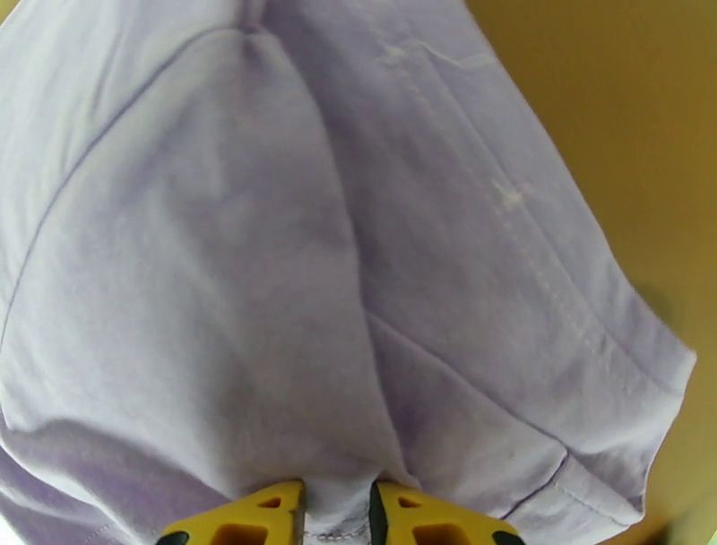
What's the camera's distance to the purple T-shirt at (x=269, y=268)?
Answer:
7.4 cm.
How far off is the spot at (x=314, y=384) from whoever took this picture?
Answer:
8.1 cm.
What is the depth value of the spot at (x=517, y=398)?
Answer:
8.0 cm.
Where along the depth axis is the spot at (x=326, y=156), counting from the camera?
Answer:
6.8 cm.
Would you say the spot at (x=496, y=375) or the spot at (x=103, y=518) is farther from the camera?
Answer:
The spot at (x=103, y=518).
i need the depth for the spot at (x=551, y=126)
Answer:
6.2 cm.
